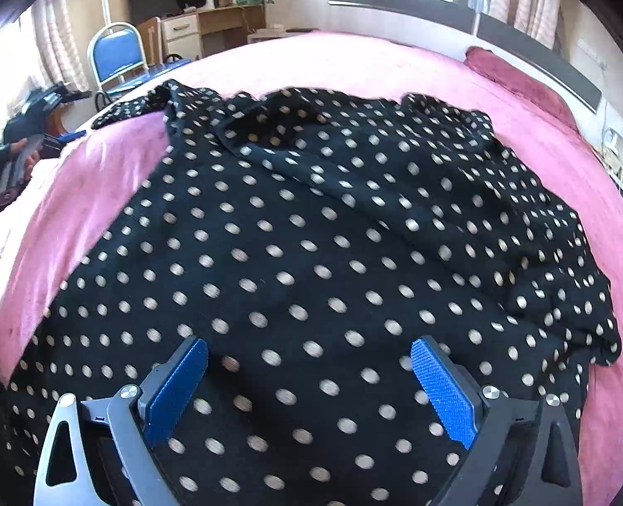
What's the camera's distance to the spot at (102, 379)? About 9.2 centimeters.
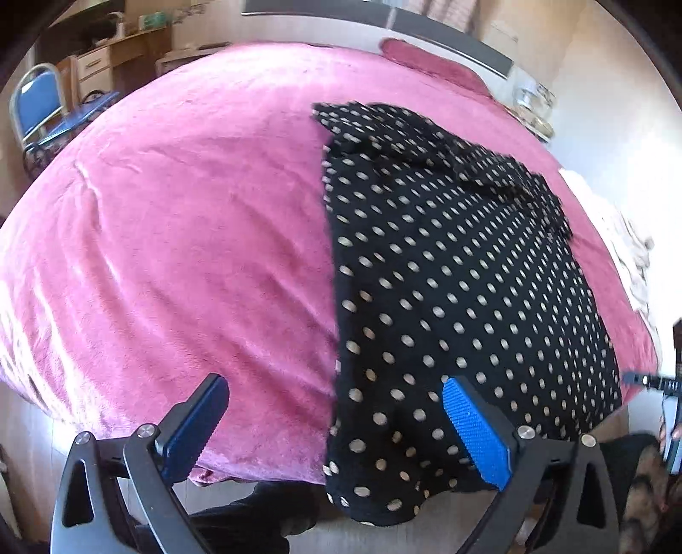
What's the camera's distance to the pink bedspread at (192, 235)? About 18.1 centimeters.
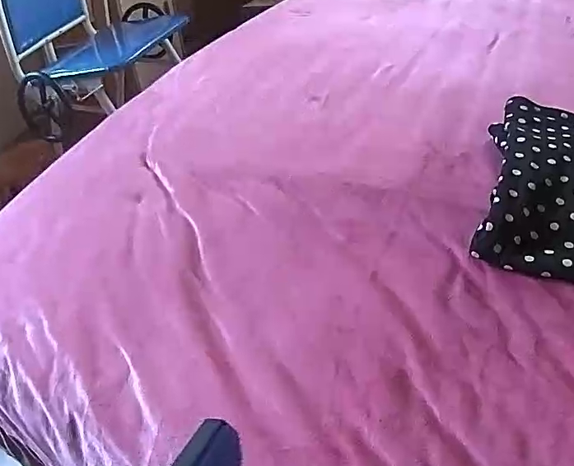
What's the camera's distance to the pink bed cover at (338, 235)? About 40.2 centimeters.
